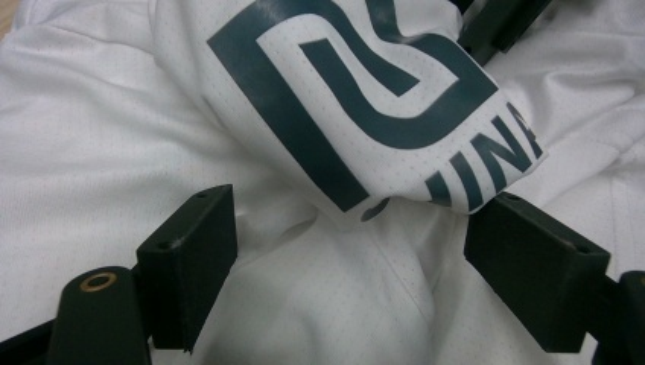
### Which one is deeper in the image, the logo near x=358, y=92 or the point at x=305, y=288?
The point at x=305, y=288 lies farther out.

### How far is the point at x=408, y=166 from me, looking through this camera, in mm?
I'd say 66 millimetres.

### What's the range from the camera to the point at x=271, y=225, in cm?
Its depth is about 10.1 centimetres.

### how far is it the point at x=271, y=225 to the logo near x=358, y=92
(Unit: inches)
Around 2.0 inches.

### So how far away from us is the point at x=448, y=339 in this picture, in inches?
4.3 inches.

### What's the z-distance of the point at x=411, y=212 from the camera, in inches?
4.5 inches.

